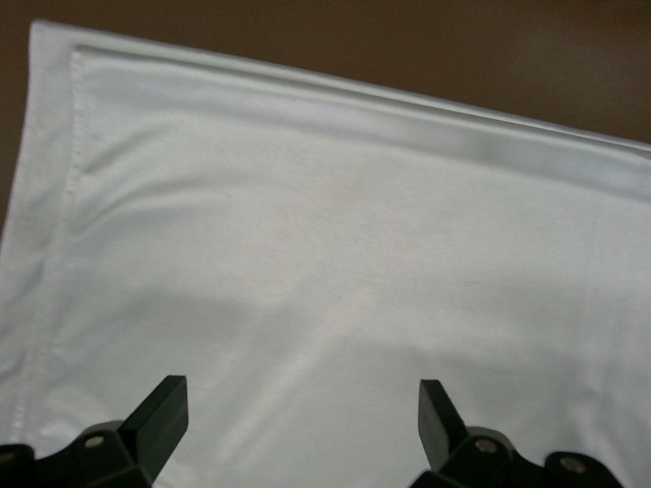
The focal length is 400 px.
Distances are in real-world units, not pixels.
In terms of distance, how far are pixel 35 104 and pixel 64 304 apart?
0.547 ft

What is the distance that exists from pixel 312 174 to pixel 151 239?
0.143 m

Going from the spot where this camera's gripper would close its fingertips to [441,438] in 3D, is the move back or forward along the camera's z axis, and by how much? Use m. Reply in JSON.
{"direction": "back", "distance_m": 0.046}

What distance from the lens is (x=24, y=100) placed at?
323 millimetres

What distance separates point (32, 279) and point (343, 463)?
0.300 metres

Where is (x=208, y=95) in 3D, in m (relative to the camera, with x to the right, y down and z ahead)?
(-0.098, -0.124, 0.318)

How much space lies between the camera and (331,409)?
1.065ft

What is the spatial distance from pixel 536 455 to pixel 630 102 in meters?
0.299

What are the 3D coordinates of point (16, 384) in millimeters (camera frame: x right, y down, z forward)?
(-260, 114, 326)

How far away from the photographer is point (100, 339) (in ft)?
1.066

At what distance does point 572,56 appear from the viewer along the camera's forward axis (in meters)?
0.315

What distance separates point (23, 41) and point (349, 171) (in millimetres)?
288

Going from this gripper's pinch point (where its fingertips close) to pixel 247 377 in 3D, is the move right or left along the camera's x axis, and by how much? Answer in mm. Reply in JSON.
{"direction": "left", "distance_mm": 57}

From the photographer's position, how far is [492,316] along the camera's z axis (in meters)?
0.322

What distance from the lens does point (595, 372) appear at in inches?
12.67

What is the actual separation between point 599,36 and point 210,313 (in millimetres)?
387

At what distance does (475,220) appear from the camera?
0.320m

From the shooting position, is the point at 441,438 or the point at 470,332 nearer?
the point at 441,438

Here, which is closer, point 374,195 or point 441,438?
point 441,438

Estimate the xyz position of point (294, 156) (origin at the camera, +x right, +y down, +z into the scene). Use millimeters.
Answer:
(-28, -75, 320)

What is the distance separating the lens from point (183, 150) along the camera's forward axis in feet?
1.051

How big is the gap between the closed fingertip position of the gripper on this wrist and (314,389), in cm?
16.9

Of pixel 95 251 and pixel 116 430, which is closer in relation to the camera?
pixel 116 430

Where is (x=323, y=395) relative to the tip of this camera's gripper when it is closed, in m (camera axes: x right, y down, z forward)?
(0.006, 0.059, 0.160)

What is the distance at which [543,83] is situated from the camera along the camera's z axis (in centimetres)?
31.6
